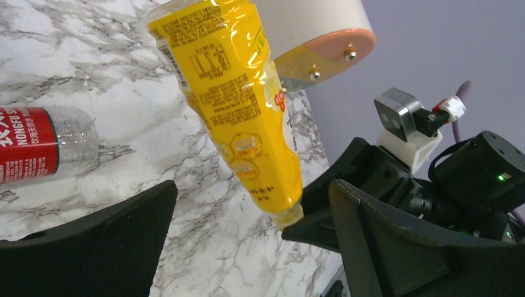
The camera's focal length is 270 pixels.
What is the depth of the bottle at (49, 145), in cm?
23.4
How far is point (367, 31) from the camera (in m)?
0.432
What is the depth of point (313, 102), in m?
0.823
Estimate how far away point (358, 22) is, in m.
0.419
